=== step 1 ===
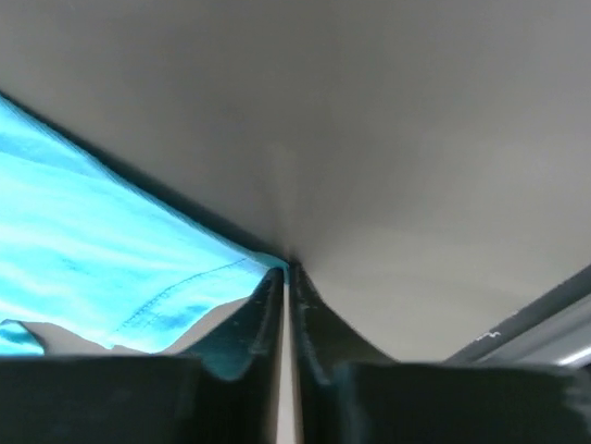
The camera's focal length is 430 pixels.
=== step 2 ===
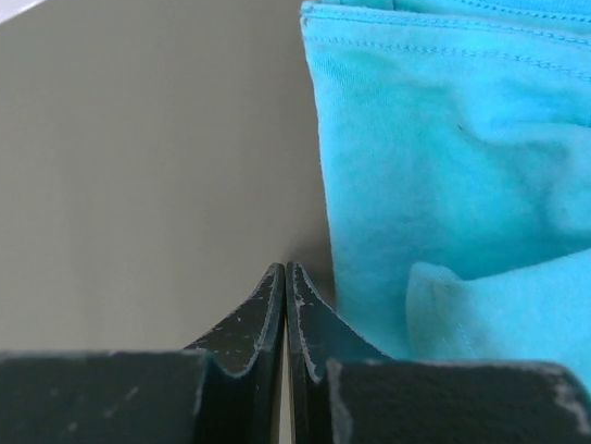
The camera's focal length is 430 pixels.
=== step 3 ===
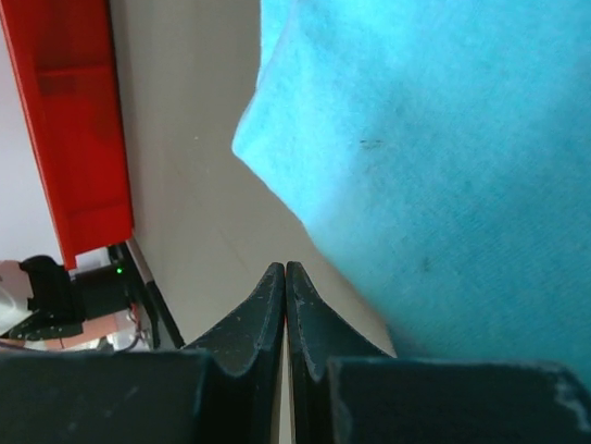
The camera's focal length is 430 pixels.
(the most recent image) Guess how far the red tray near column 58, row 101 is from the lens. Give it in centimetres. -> 35.8cm
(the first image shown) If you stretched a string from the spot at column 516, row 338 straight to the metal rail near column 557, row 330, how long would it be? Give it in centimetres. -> 1.9cm
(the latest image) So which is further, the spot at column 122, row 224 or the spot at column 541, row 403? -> the spot at column 122, row 224
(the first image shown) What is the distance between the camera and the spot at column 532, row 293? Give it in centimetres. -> 14.5cm
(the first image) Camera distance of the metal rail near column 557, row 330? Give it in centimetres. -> 17.7cm
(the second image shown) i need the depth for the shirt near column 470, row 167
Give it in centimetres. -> 11.3cm
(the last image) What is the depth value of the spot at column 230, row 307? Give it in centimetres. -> 26.3cm
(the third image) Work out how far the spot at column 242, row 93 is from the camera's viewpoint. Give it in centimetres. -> 18.3cm
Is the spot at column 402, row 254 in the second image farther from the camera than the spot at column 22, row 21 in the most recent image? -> no
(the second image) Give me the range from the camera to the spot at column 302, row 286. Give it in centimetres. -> 11.8cm
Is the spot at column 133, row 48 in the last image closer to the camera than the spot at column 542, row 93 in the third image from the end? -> no
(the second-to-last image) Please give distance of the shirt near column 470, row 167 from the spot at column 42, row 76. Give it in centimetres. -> 18.8cm
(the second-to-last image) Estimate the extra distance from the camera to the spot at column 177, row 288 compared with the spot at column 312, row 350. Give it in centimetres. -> 9.0cm
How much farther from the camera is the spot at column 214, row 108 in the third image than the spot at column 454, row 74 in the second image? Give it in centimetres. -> 10.6cm
